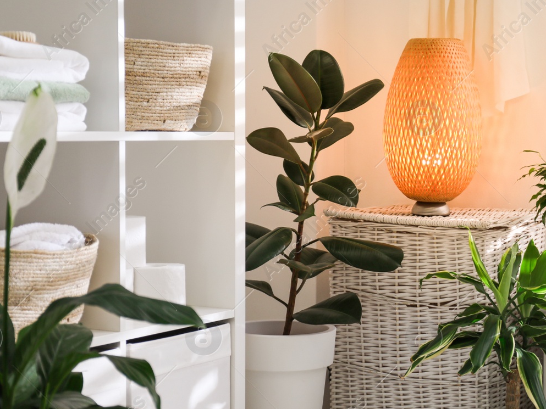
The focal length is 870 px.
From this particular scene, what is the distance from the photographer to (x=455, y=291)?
2476 mm

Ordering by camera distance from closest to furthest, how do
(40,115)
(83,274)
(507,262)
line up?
1. (40,115)
2. (83,274)
3. (507,262)

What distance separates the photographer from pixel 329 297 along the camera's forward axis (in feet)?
8.90

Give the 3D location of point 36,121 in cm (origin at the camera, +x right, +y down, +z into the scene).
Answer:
(-33, -12, 124)

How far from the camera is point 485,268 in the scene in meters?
2.43

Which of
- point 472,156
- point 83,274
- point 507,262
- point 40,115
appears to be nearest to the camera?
point 40,115

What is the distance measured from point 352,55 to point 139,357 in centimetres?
151

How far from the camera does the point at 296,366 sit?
2.39 meters

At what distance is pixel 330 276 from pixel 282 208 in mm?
387

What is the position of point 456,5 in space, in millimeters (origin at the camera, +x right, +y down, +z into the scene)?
(593, -643, 2798)

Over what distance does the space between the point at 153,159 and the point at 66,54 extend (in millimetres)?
621

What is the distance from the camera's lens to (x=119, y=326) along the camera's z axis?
2.00 m

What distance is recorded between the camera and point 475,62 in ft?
9.28

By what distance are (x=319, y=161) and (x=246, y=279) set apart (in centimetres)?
52

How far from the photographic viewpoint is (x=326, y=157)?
3000 millimetres

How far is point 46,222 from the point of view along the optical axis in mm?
1999

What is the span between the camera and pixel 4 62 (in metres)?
1.71

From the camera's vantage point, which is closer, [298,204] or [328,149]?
[298,204]

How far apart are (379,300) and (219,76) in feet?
2.72

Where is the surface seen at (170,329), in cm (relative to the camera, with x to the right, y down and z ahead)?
(-25, 30, 212)

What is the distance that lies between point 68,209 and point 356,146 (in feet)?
4.37

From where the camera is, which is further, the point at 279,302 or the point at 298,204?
the point at 279,302

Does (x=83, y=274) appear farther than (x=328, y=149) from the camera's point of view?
No
